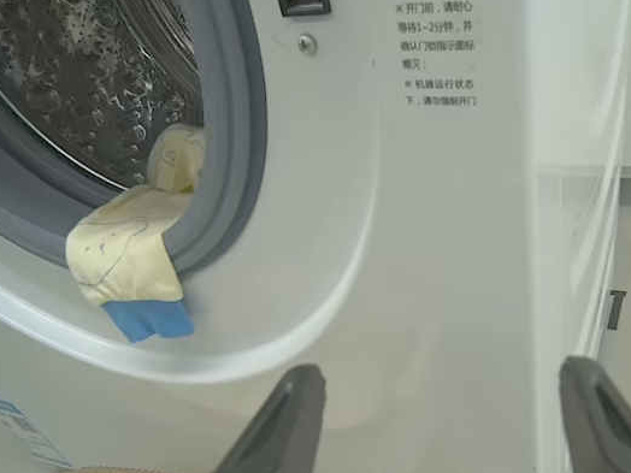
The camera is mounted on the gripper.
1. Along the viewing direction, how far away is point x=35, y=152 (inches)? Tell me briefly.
19.8 inches.
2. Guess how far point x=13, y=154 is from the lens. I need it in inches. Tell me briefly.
19.6 inches from the camera.
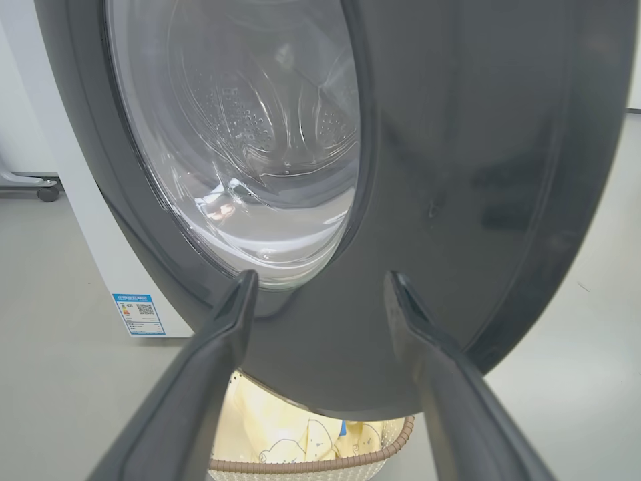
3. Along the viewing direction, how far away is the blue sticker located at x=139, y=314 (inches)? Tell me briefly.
22.3 inches.
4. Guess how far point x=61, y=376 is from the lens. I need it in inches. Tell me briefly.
22.1 inches from the camera.
